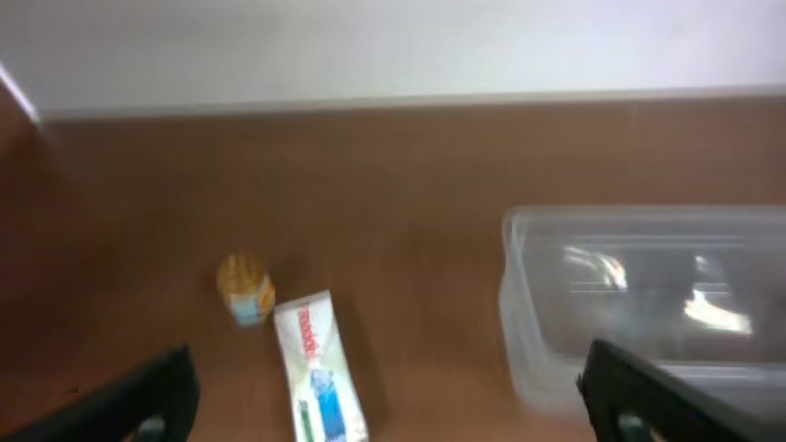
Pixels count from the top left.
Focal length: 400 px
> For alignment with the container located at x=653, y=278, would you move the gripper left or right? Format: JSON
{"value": "right"}
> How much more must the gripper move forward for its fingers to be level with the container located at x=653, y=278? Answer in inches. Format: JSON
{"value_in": 10}
